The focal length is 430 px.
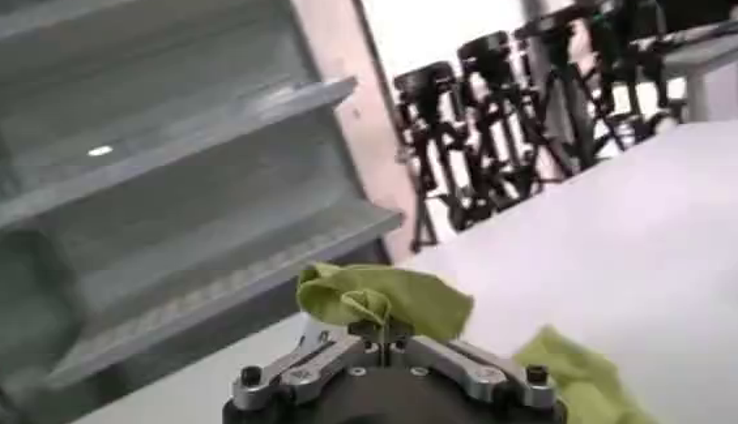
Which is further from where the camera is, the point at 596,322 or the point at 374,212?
the point at 374,212

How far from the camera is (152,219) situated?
1.254 meters

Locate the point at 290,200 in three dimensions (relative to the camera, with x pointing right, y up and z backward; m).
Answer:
(-0.255, 0.037, -1.389)

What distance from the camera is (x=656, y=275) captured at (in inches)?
16.54

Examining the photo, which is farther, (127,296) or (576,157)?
(576,157)

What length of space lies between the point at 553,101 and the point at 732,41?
622mm

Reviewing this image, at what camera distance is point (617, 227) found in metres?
0.538

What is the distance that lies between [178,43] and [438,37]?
99.1cm

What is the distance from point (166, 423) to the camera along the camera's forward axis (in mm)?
461

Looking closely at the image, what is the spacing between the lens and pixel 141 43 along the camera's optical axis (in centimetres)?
122.2

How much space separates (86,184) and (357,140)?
2.689 feet

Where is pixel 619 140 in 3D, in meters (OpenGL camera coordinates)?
(0.840, 0.240, -1.476)

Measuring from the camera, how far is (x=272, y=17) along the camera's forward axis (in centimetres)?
135.8

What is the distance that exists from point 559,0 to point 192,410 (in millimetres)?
2147

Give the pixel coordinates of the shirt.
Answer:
(587, 390)

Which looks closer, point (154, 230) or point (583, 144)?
point (154, 230)

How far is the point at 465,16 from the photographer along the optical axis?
70.47 inches

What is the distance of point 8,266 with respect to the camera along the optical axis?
1049 mm
